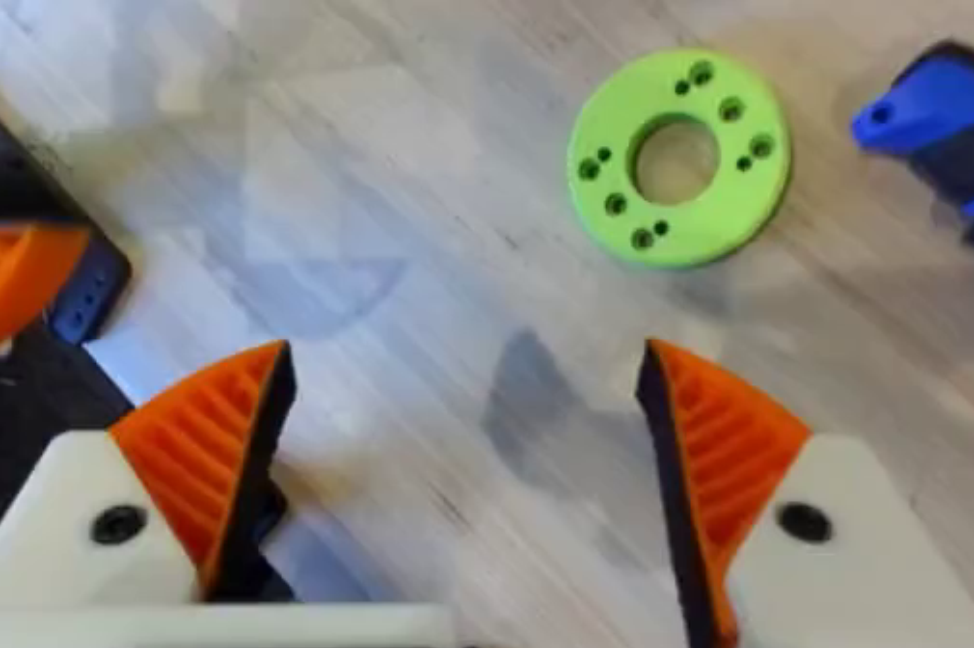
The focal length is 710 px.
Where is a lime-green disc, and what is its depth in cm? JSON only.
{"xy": [681, 159], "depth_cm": 30.5}
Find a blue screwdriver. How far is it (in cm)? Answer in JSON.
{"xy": [965, 134], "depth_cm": 24.1}
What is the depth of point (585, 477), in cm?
33.9
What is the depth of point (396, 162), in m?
0.362
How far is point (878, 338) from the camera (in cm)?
28.7
